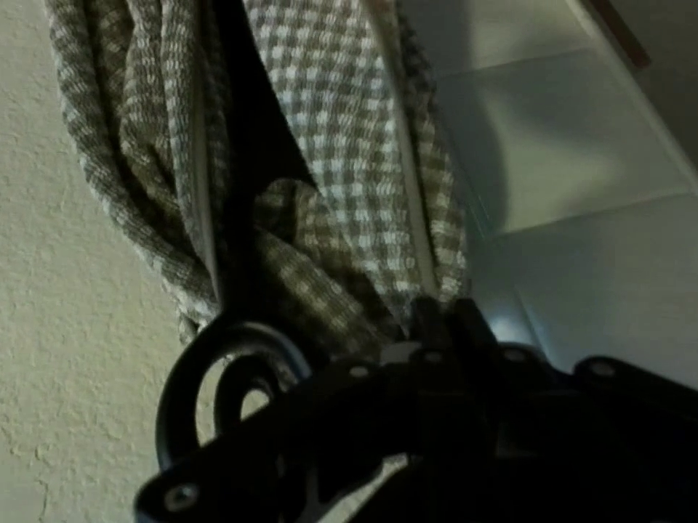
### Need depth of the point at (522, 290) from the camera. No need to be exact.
about 251 millimeters

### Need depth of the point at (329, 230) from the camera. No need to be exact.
about 205 millimeters

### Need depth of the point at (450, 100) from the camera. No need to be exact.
about 307 millimeters

